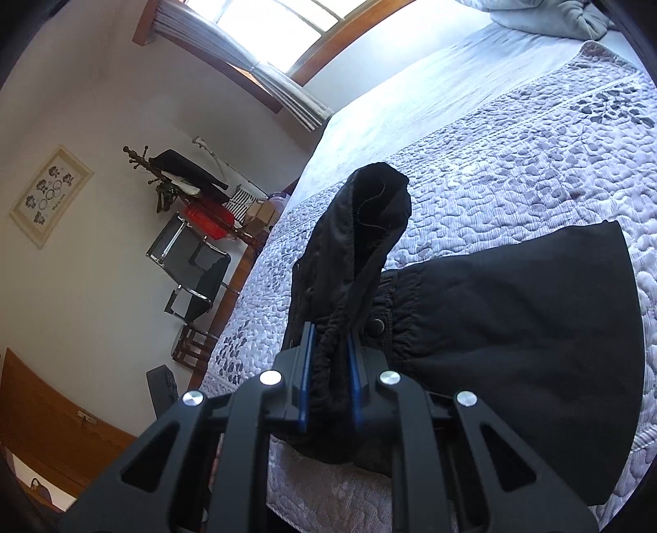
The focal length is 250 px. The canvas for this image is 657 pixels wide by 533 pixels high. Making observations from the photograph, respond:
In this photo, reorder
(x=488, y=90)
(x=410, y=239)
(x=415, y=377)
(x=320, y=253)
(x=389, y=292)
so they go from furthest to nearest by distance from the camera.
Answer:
(x=488, y=90) → (x=410, y=239) → (x=389, y=292) → (x=415, y=377) → (x=320, y=253)

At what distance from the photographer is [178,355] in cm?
179.7

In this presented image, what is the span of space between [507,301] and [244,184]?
282.8 cm

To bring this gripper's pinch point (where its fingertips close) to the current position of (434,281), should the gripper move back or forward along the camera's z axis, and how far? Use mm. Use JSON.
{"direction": "forward", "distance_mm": 74}

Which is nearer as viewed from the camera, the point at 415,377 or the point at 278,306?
the point at 415,377

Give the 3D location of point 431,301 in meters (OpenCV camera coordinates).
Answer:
(0.083, 0.027, 0.195)

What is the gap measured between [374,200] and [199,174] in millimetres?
2107

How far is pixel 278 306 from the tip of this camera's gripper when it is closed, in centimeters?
44.2

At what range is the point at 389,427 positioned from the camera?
6.1 centimetres

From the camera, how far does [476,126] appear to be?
0.397 metres

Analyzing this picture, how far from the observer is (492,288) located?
6.33 inches

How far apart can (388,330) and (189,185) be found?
2.165 meters

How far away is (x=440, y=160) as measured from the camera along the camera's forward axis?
43.0 centimetres

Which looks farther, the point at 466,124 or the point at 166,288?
the point at 166,288

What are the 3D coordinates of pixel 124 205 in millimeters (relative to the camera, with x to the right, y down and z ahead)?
(-1865, -579, 1667)

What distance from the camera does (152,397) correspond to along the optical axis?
0.728ft

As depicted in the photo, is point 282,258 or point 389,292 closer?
point 389,292

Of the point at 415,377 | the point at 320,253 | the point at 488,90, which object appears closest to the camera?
the point at 320,253

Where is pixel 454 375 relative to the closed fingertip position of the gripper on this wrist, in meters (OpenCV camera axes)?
(0.085, 0.038, 0.020)

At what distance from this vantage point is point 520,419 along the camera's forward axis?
99mm

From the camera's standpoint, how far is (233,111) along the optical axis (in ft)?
6.502

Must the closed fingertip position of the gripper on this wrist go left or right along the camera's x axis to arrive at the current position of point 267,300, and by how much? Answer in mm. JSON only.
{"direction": "left", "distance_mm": 159}

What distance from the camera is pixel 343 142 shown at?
38.44 inches

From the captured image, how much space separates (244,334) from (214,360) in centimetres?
16.0

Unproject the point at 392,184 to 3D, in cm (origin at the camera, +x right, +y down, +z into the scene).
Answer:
(3.7, -5.0, 14.1)

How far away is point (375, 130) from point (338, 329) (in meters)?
0.893

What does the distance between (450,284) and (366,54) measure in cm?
199.0
